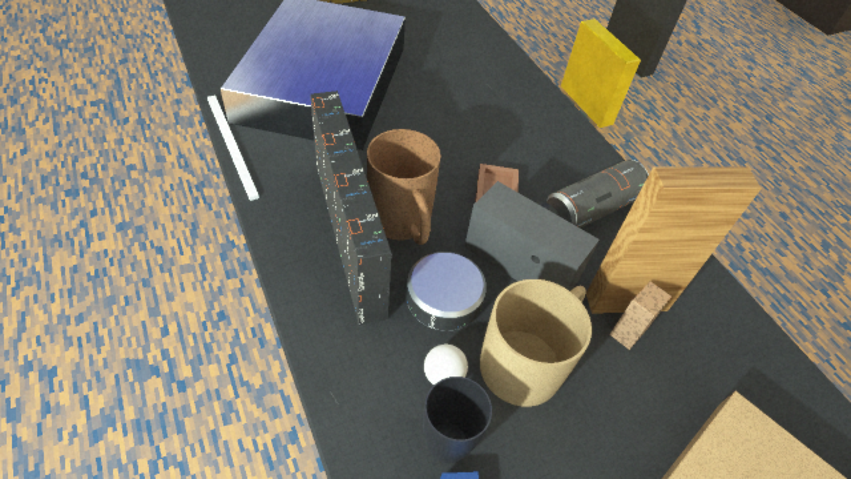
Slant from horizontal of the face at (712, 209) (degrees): 90
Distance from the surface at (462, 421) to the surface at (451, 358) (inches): 2.3
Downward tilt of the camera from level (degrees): 51
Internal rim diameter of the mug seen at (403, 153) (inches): 3.0
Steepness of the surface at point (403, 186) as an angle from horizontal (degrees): 89
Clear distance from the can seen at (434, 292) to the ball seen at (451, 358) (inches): 1.1
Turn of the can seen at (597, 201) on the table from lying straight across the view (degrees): 32
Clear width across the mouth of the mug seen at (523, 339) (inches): 3.4
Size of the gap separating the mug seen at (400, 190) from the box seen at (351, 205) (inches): 0.4
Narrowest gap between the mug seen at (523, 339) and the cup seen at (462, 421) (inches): 1.5
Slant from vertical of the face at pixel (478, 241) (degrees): 0
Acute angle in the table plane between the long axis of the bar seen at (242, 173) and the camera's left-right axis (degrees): 63
